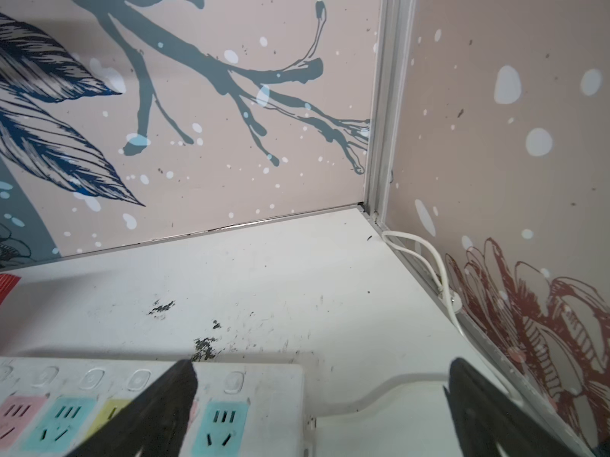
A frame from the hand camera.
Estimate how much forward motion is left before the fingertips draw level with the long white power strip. 6.9 centimeters
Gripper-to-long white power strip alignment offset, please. Left: 24.2 centimeters and down: 13.7 centimeters
